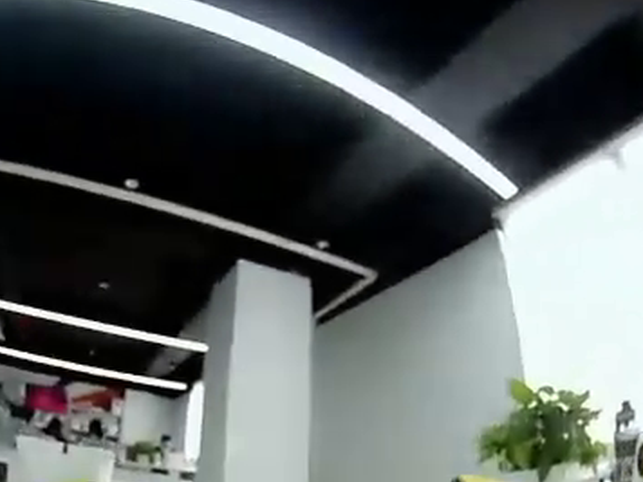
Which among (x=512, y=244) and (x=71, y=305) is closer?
(x=512, y=244)

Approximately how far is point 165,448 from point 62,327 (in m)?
2.07

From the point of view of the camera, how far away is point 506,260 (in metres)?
2.61

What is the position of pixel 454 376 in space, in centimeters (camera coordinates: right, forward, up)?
(100.6, 258.7, -94.9)

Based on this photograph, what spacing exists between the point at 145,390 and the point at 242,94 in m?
3.87

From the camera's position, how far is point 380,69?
80.23 inches

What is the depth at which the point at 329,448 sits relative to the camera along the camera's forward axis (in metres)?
3.27

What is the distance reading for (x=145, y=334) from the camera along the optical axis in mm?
4190

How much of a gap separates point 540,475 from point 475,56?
2.10 metres

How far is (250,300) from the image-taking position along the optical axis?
9.922 ft

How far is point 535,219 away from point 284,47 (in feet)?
6.74

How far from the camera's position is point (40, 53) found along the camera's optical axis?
164.4 cm

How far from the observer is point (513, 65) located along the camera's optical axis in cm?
196.6

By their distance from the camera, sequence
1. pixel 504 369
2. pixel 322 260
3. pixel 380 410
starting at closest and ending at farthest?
pixel 504 369 < pixel 380 410 < pixel 322 260

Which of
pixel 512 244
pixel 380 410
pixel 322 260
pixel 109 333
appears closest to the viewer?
pixel 512 244

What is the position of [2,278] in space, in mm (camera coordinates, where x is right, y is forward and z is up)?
(-3513, 3177, -256)

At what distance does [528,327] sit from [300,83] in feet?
6.89

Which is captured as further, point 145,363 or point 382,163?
point 145,363

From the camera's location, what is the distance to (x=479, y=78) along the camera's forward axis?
6.763ft

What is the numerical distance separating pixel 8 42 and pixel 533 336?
3.77 metres

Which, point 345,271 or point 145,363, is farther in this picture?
point 145,363

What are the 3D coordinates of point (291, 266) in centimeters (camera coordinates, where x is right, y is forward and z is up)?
(-27.2, 350.7, -23.2)

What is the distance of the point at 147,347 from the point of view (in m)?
4.47
